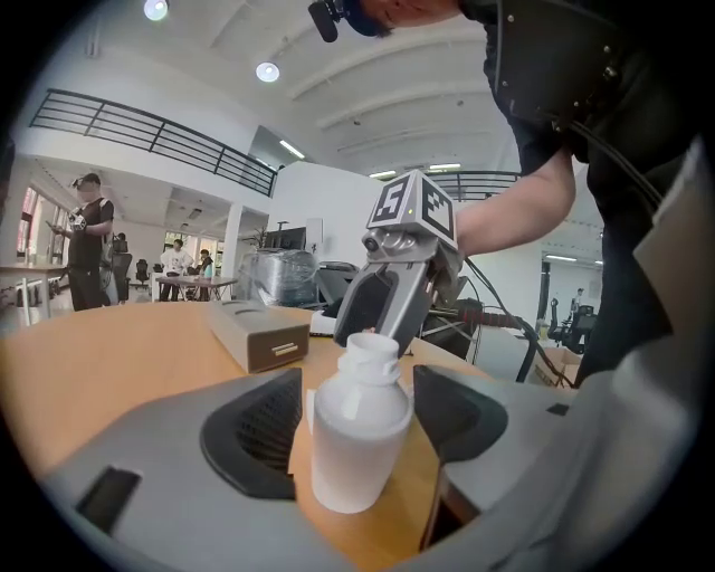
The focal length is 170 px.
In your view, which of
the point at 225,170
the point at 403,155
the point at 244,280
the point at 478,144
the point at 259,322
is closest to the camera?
the point at 259,322

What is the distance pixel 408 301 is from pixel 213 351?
441mm

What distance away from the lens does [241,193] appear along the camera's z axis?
418.4cm

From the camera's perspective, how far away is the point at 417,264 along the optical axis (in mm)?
195

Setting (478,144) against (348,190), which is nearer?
(348,190)

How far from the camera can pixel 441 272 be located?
22.7 cm

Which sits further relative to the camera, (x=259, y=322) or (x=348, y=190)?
(x=348, y=190)

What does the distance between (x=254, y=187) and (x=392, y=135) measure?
19.303ft

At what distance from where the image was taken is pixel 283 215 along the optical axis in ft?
15.317

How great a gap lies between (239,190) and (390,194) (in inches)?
230.58

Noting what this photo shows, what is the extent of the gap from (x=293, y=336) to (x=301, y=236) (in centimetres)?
363.1

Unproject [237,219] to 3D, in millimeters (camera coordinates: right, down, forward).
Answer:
(-3564, -1845, 4267)

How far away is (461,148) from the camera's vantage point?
5.380m

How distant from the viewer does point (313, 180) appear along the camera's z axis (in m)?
4.162

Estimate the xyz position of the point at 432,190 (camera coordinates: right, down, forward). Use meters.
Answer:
(0.104, -0.124, 0.203)

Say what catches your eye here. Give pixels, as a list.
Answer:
- bottle [358, 430]

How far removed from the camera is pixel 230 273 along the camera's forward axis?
4390 millimetres

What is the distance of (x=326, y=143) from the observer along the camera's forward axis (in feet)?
21.332
